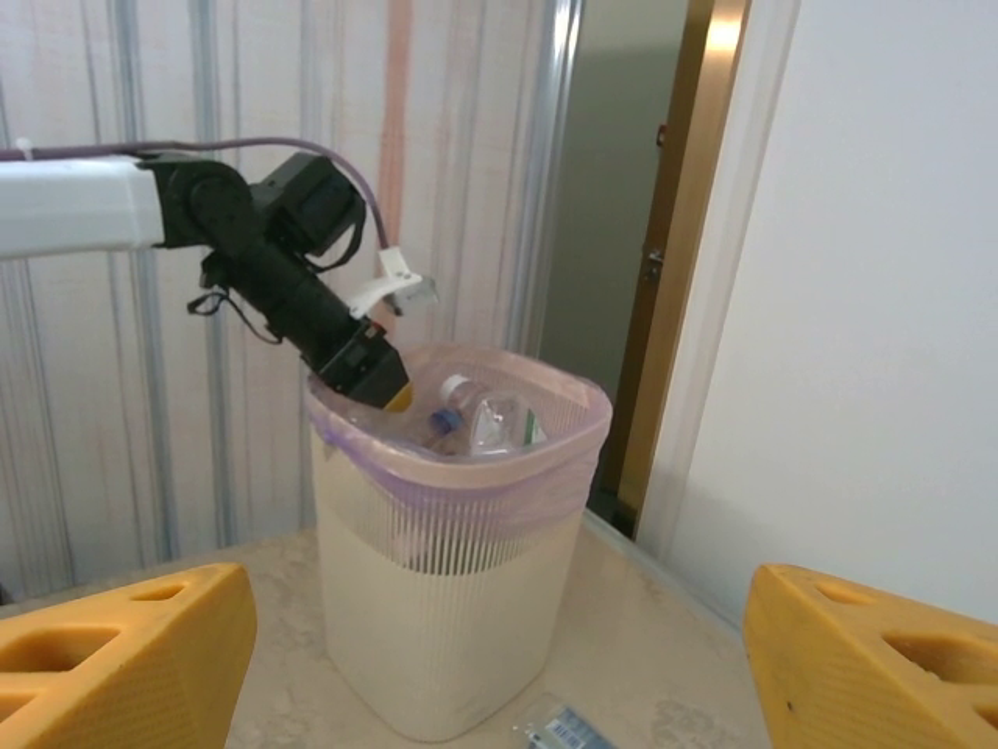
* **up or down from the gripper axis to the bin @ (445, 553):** down
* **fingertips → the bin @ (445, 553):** 39.9 centimetres
